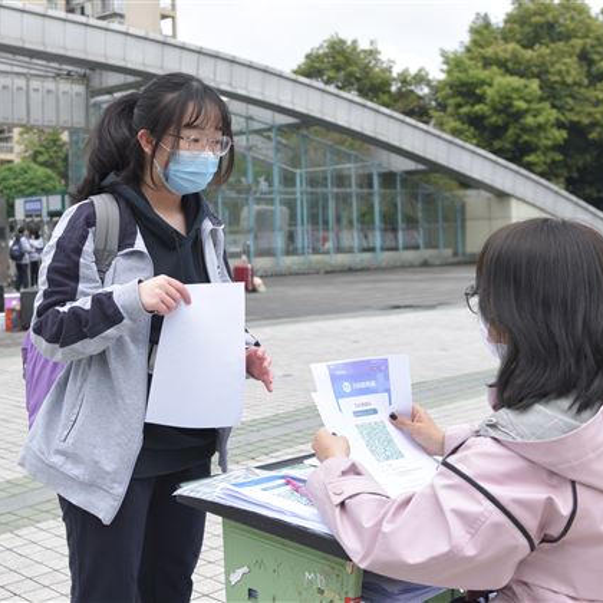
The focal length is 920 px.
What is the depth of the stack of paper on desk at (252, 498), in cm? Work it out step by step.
Endpoints: (176, 492), (330, 531)
Physical span ≈ 36.1 cm
Span in pixels = √((330 - 176)² + (531 - 492)²) = 159 px
Depth = focal length · physical span / span in pixels = 920 · 36.1 / 159 = 208.9 cm
